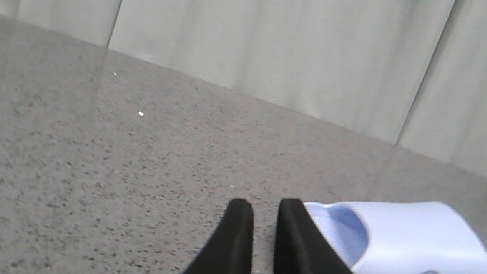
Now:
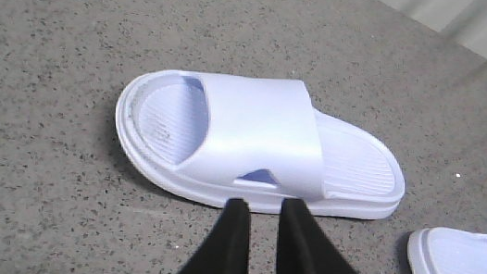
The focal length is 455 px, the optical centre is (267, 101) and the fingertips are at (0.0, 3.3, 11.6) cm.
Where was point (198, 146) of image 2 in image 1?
[362, 255]
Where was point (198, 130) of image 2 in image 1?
[354, 250]
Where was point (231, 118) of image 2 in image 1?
[390, 231]
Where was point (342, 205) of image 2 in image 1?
out of view
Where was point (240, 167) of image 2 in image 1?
[408, 269]
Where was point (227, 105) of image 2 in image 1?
[383, 221]
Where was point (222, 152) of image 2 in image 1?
[388, 254]
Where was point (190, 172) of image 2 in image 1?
out of view
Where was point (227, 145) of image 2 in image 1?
[392, 252]
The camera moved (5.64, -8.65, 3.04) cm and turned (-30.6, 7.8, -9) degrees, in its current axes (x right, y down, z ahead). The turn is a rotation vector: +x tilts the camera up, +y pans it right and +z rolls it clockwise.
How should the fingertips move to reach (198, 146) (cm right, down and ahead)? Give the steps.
In image 1: (362, 255)
Lens distortion: small
With the camera's turn undone = (362, 255) rotated by (30.6, -7.8, 9) degrees = (290, 13)
Parallax in y = 13 − 146 = -133 px
Pixels from centre = 13 − 101 = -88 px
Depth = (focal length × move down − pixels from centre × move ahead) / parallax = (455 × (-8.65) − (-88) × 3.04) / (-133) = (-3935.75 − (-267.52)) / (-133) = -3668.23 / (-133) = 27.6 cm
Right of the camera = (x − centre x) × depth / focal length = (198 − 267) × 27.6 / 455 = -4.2 cm
Down from the camera = (y − centre y) × depth / focal length = (146 − 101) × 27.6 / 455 = 2.7 cm
Offset = (right, down, depth) − fingertips = (-4.2, 2.7, 27.6) − (0.0, 3.3, 11.6) = (-4.2, -0.6, 16.0) cm
Between the fingers? no
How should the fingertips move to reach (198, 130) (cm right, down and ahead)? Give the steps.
In image 1: (354, 250)
Lens distortion: small
With the camera's turn undone = (354, 250) rotated by (30.6, -7.8, 9) degrees = (284, 7)
Parallax in y = 7 − 130 = -123 px
Pixels from centre = 7 − 101 = -94 px
Depth = (focal length × move down − pixels from centre × move ahead) / parallax = (455 × (-8.65) − (-94) × 3.04) / (-123) = (-3935.75 − (-285.76)) / (-123) = -3649.99 / (-123) = 29.7 cm
Right of the camera = (x − centre x) × depth / focal length = (198 − 267) × 29.7 / 455 = -4.5 cm
Down from the camera = (y − centre y) × depth / focal length = (130 − 101) × 29.7 / 455 = 1.9 cm
Offset = (right, down, depth) − fingertips = (-4.5, 1.9, 29.7) − (0.0, 3.3, 11.6) = (-4.5, -1.4, 18.1) cm
Between the fingers? no
